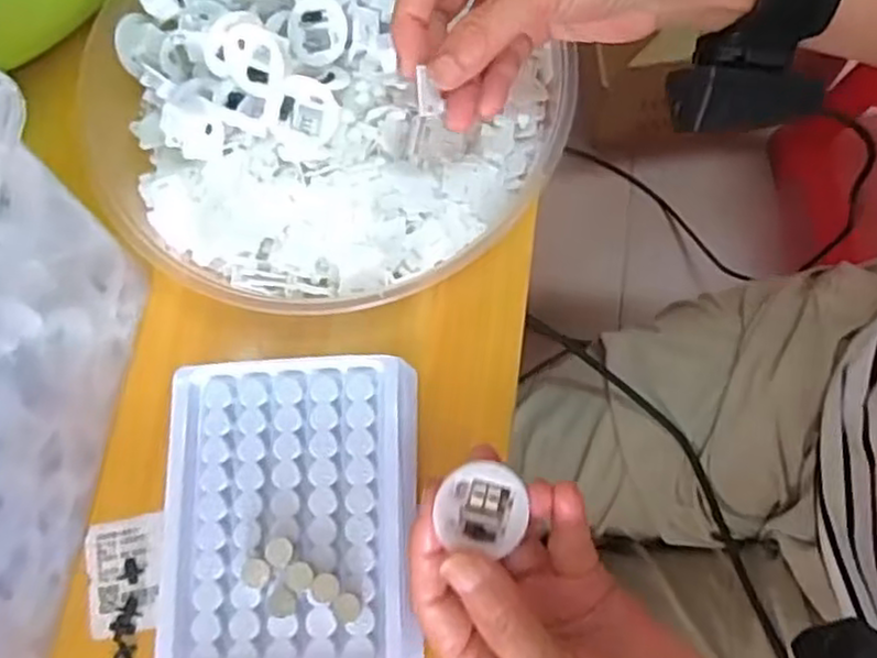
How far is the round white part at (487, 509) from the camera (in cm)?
26.2
